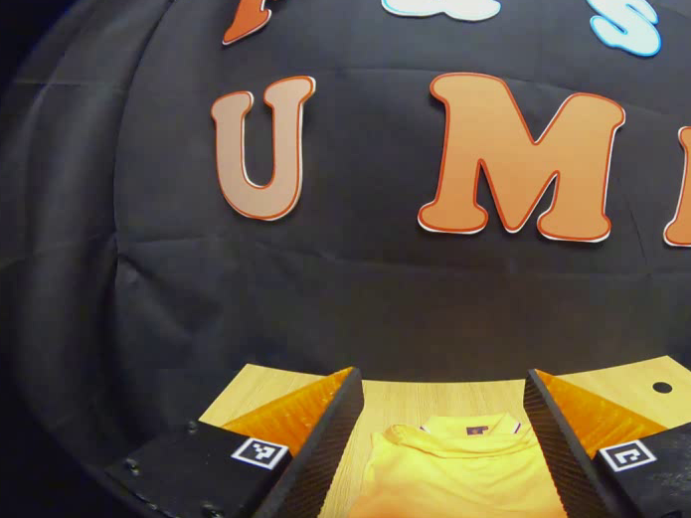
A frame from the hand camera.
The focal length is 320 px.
<question>Give the pixel coordinates of a wooden table.</question>
<answer>(664, 373)</answer>
<question>So how far away from us is the spot at (666, 243) in this picture? A rough figure will do.</question>
<answer>411 millimetres</answer>
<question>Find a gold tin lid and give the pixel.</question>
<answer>not in frame</answer>
